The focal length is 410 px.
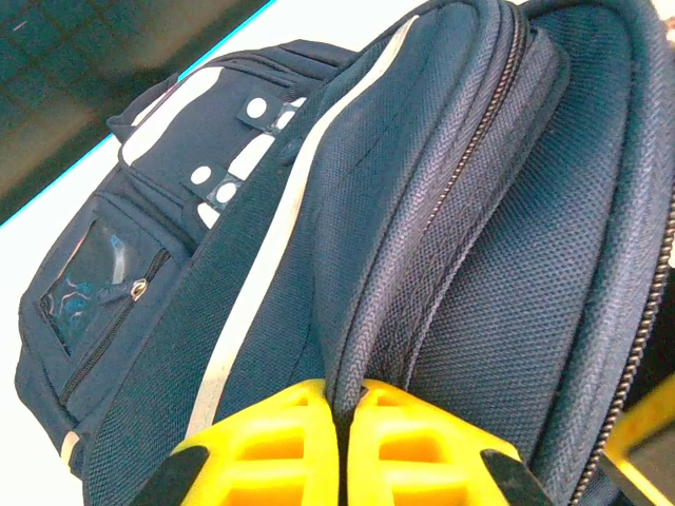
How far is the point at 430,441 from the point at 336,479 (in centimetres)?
2.0

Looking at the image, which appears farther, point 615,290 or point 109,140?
point 109,140

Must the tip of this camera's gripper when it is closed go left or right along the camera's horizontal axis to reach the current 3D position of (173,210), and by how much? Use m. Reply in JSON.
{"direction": "left", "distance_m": 0.116}

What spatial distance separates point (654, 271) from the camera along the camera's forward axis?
76mm

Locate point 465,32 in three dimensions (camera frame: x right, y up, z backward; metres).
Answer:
(0.031, 0.053, -0.097)

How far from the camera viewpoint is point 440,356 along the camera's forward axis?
8.6 cm

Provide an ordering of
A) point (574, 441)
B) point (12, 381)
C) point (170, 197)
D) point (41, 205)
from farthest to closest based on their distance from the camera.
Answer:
1. point (41, 205)
2. point (12, 381)
3. point (170, 197)
4. point (574, 441)

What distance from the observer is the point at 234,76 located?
0.327 metres

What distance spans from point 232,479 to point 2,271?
464 millimetres

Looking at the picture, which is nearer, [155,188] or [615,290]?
[615,290]

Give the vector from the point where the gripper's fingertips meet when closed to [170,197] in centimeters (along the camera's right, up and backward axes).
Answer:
(-12.0, 7.3, -19.7)

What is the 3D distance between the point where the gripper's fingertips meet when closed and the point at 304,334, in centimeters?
2.5

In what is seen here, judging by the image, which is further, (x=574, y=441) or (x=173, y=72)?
(x=173, y=72)

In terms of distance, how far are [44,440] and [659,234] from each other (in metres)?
0.416

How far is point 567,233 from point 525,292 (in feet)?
0.046

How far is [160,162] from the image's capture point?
0.310m

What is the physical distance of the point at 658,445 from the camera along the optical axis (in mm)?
101

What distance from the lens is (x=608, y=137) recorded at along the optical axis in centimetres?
8.1

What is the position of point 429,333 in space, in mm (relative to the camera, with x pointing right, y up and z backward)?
(20, -17, -88)

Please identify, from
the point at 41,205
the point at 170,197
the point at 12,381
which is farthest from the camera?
the point at 41,205

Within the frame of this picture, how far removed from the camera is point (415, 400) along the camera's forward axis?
0.079 m

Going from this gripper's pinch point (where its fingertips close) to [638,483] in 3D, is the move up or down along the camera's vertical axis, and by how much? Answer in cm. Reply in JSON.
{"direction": "down", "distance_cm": 2.7}

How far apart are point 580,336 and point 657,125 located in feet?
0.139

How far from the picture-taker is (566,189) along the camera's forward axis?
82mm

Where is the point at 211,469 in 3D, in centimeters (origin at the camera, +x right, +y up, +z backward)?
(-1.8, -3.0, -5.7)

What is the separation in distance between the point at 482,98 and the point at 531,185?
2.2 centimetres

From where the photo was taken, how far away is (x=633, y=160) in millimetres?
77
